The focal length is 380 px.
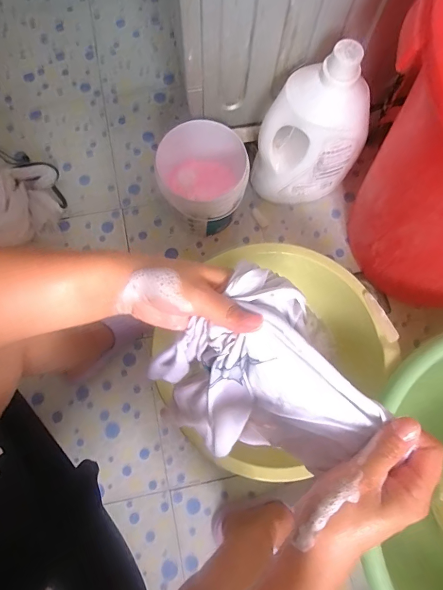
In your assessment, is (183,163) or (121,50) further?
(121,50)

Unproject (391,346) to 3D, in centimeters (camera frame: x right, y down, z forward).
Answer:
(27.9, 8.5, 62.2)

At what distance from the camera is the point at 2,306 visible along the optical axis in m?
0.282

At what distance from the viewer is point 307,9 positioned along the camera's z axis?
1.866 feet

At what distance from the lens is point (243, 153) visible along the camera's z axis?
2.529 feet

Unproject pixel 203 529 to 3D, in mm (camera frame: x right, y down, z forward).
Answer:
(-35, 443, 695)

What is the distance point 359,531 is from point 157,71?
40.52 inches

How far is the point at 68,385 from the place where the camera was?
2.486 feet

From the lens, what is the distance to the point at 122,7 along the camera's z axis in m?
0.994

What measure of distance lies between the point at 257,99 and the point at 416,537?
925mm

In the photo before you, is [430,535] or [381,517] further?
[430,535]

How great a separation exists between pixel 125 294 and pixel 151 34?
0.979 m

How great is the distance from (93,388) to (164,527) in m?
0.300

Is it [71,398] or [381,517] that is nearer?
[381,517]

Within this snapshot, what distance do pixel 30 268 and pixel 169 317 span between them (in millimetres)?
113

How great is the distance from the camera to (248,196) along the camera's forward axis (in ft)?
2.831

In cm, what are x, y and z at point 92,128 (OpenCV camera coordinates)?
(-30.9, -39.4, 90.5)

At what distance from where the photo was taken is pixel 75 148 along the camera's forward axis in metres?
0.893

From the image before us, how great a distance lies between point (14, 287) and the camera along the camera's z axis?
283mm

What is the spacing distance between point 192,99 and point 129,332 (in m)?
0.458

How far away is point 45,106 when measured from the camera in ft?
3.104

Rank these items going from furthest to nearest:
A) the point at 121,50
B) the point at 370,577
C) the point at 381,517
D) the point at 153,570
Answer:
the point at 121,50
the point at 153,570
the point at 370,577
the point at 381,517

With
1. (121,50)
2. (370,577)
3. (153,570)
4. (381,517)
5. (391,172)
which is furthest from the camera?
(121,50)
